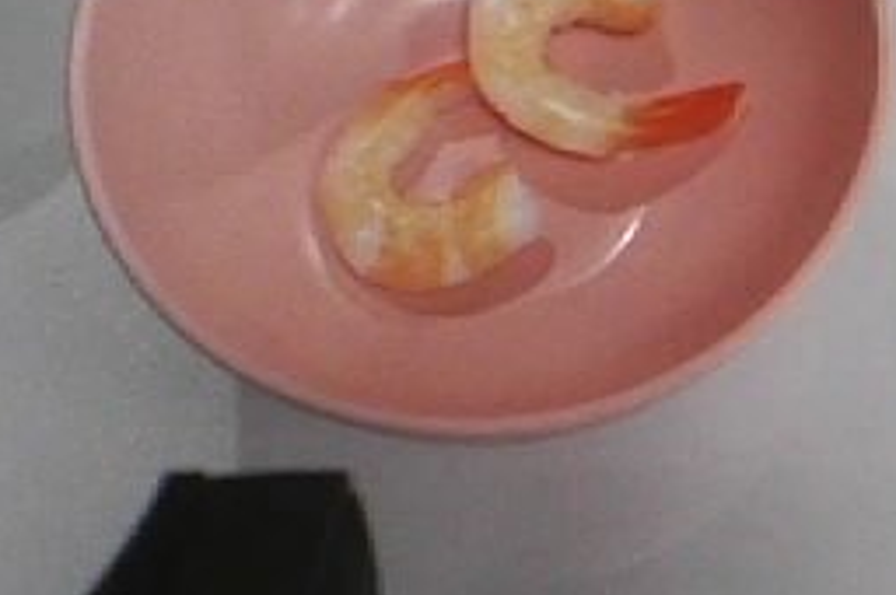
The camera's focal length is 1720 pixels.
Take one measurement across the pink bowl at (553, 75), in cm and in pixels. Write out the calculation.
True size ≈ 13.3 cm
Edges: (71, 75), (887, 75)
Size in pixels = 887 - 71 = 816 px
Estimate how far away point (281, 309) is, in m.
0.31
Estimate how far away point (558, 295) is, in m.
0.32
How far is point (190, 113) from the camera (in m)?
0.31
